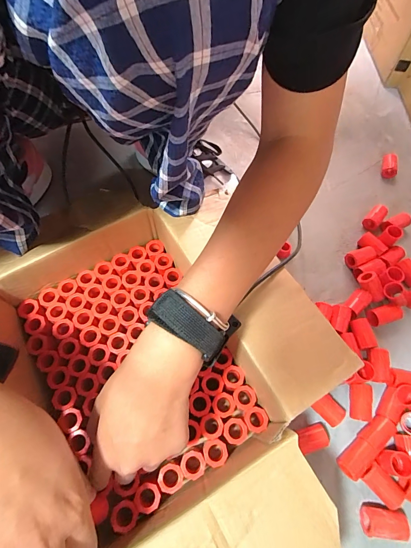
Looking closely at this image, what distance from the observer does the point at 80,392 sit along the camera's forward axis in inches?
12.83

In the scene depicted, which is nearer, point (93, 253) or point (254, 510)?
point (254, 510)

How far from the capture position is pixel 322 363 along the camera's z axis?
0.972ft

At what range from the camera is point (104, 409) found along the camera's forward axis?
236 millimetres

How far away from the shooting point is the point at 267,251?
0.797ft

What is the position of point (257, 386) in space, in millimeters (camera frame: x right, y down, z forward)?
(54, 116, 311)

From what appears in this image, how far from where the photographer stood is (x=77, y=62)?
0.168 m

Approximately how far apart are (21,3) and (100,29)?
49mm

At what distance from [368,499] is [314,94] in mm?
394

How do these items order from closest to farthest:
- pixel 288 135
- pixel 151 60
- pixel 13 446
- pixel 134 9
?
pixel 134 9
pixel 151 60
pixel 13 446
pixel 288 135

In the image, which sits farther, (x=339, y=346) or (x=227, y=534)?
(x=339, y=346)

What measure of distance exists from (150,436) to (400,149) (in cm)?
65.8

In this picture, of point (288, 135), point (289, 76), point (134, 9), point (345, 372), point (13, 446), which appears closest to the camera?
point (134, 9)

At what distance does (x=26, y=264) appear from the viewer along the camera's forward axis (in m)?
0.328

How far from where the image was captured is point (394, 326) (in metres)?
0.416

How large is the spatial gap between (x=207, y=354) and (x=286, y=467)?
0.117 meters

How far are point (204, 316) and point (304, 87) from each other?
0.178 meters

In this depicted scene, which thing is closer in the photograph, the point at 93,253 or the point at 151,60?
the point at 151,60

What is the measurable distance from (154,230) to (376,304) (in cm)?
33.2

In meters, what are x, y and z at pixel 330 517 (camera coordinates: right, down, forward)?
(0.094, 0.184, 0.227)

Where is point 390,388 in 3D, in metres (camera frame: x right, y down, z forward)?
(0.218, 0.134, 0.353)

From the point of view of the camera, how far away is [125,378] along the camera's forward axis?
22.6cm

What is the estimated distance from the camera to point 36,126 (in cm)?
36.0
